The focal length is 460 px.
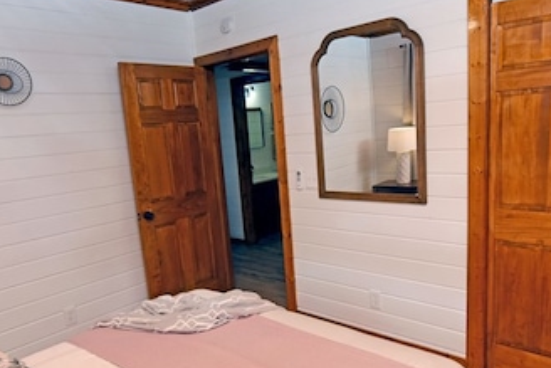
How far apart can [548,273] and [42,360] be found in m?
2.48

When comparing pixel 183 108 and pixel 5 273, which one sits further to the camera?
pixel 183 108

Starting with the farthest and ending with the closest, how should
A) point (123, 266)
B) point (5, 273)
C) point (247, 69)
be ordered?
1. point (247, 69)
2. point (123, 266)
3. point (5, 273)

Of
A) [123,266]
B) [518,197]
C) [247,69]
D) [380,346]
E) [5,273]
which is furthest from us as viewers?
[247,69]

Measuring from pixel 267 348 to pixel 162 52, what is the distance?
273 cm

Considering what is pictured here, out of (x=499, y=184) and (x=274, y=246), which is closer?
(x=499, y=184)

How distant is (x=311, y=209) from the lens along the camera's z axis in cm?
338

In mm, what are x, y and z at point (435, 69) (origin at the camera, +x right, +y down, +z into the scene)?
(897, -632, 2626)

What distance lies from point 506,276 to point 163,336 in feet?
6.12

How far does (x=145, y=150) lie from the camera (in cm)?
347

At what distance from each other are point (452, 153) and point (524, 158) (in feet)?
1.19

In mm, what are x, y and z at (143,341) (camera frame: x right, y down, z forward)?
(-587, 707, 1992)

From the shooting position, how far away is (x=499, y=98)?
2.45 metres

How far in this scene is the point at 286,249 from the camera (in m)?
3.58

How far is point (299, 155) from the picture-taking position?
3.38 meters

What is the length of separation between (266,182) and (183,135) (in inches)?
113

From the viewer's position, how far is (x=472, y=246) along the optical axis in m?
2.58

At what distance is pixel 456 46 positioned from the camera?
255cm

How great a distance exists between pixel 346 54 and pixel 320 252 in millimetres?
1409

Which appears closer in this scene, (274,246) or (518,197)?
(518,197)

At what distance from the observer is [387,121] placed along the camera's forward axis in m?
3.18

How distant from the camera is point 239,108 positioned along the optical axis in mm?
5875

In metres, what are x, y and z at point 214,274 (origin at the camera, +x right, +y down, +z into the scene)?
(-0.54, 0.80, 3.96)
